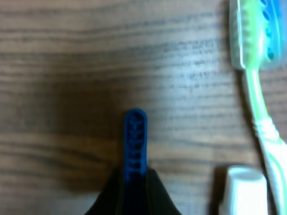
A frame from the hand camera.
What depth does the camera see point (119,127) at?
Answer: 9.7 cm.
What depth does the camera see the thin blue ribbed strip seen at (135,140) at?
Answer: 9.1 cm.
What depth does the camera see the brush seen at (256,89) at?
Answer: 8.8 cm.
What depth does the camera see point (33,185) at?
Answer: 9.8 cm.
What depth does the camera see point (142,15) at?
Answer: 9.2 cm.
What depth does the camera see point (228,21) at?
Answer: 9.4 cm.
